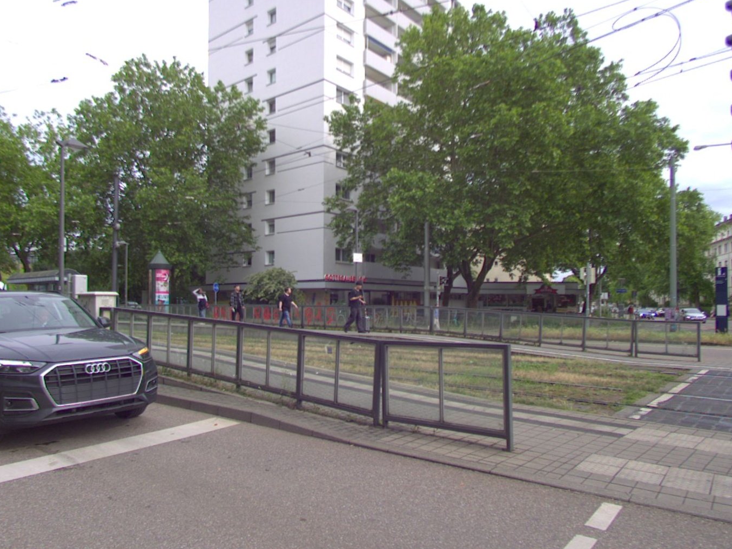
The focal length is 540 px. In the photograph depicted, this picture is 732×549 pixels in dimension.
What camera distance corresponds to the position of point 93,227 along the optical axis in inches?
1714

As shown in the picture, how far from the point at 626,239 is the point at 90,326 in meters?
33.4

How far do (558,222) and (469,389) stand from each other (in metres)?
32.5

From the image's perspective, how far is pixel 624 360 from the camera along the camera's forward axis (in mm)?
15768

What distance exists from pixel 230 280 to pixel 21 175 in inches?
865

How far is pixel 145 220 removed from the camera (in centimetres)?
4266

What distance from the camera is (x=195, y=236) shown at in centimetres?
5046

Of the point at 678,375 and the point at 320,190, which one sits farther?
the point at 320,190

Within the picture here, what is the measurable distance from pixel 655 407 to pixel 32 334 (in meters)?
8.74

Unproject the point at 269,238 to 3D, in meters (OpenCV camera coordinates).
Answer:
(-9.15, -3.27, 50.19)

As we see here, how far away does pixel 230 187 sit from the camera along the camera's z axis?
44.2m

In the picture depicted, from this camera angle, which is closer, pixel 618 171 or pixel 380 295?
pixel 618 171

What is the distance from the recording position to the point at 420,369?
40.7ft

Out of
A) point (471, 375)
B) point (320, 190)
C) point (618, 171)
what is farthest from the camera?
point (320, 190)

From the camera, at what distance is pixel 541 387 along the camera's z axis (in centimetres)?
975

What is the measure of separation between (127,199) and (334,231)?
67.8ft

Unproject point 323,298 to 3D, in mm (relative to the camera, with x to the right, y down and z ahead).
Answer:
(-3608, 1971, 45166)

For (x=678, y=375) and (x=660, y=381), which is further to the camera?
(x=678, y=375)

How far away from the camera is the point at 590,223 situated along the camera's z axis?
123 feet

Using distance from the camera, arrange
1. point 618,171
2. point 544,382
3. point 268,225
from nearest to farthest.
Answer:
point 544,382 < point 618,171 < point 268,225

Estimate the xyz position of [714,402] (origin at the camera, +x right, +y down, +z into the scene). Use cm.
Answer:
(512, 184, 833)

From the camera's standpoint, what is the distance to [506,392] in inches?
364

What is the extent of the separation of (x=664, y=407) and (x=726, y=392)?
2.49m
